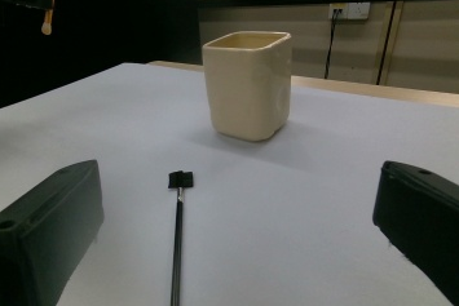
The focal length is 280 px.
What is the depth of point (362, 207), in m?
0.234
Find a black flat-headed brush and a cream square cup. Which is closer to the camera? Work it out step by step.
Black flat-headed brush: pixel (180, 234), depth ≈ 22.8 cm
Cream square cup: pixel (248, 83), depth ≈ 29.1 cm
Depths: 22.8 < 29.1
Answer: black flat-headed brush
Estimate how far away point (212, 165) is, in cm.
30.7
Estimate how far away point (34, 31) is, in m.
0.839
